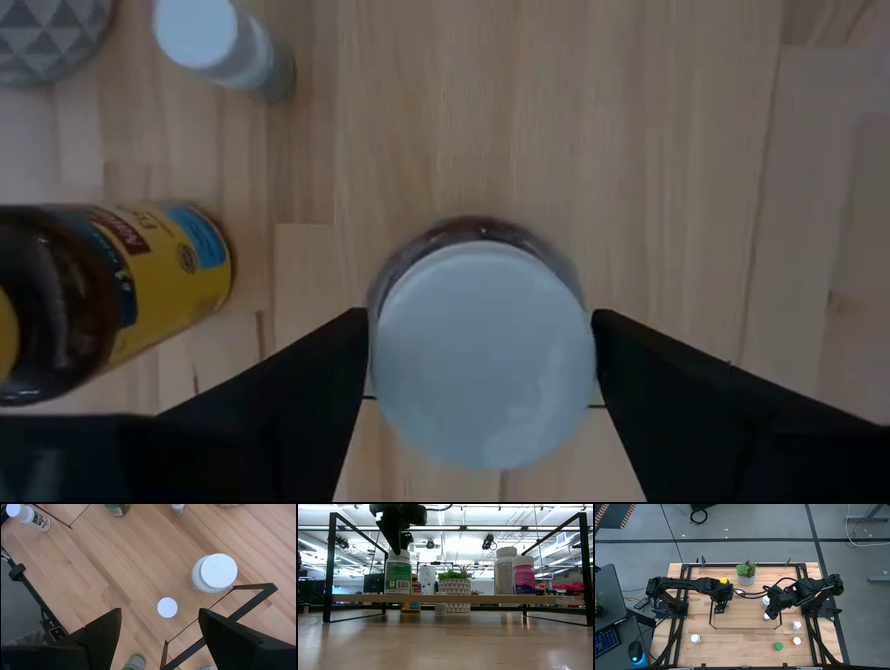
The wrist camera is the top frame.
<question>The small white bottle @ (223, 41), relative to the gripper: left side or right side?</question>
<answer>From what I can see, left.</answer>
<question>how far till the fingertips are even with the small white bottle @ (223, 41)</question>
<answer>Approximately 9.8 cm.</answer>
